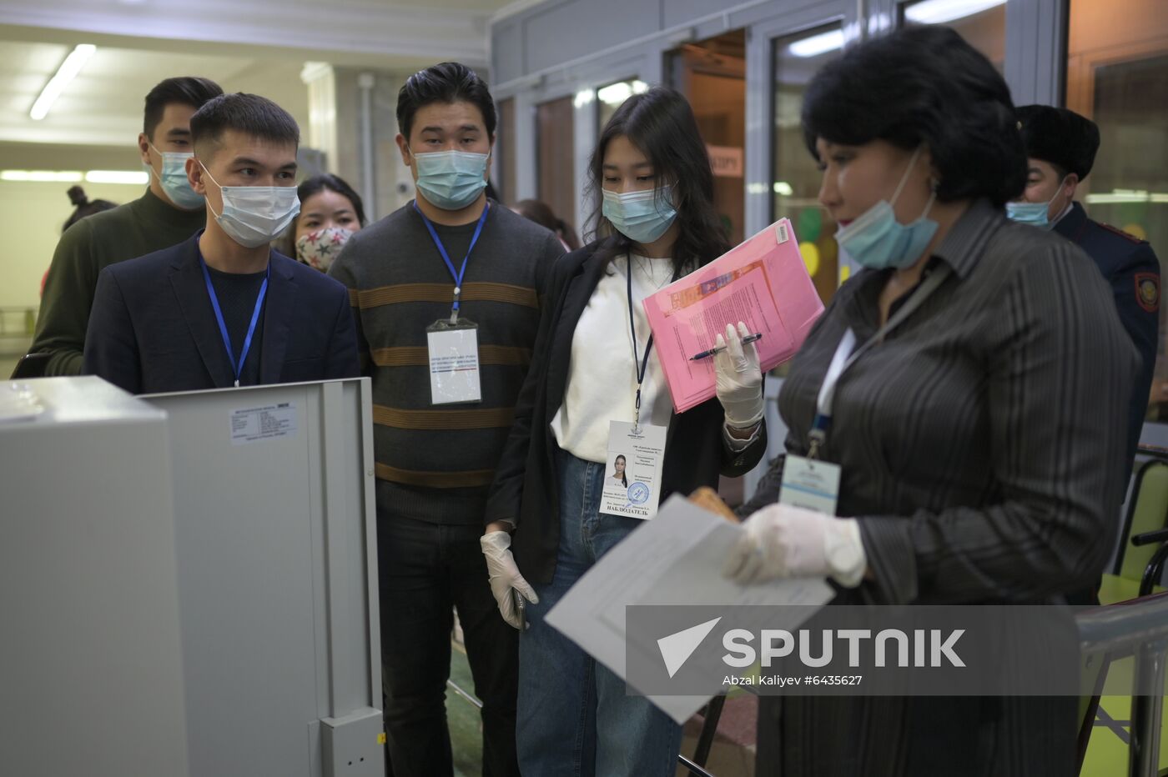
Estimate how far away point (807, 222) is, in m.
4.688
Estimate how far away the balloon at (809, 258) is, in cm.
468.0
